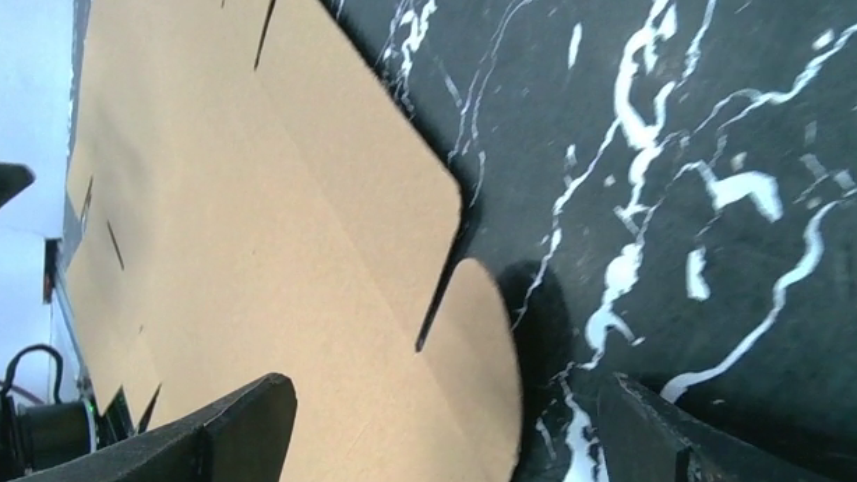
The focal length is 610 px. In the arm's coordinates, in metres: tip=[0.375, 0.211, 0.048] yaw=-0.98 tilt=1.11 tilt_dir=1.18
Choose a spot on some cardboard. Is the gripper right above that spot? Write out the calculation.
Cardboard: pixel (270, 211)
Where the gripper would land: (535, 375)
Gap right in the image ≈ -0.166 m
Gap up in the image ≈ 0.063 m
Image right, in the arm's axes = (cos(yaw), sin(yaw)) = (cos(-0.98), sin(-0.98)) = (0.557, -0.830)
Image up, in the arm's axes = (-sin(yaw), cos(yaw)) = (0.830, 0.557)
Move = gap right · image right + gap up · image up = -0.166 · (0.557, -0.830) + 0.063 · (0.830, 0.557) = (-0.040, 0.173) m
New position = tip + move = (0.375, 0.211) + (-0.040, 0.173) = (0.335, 0.384) m
Distance to move = √((-0.040)² + 0.173²) = 0.178 m
Lined up (within 0.02 m)? 0.178 ≥ 0.02, so no
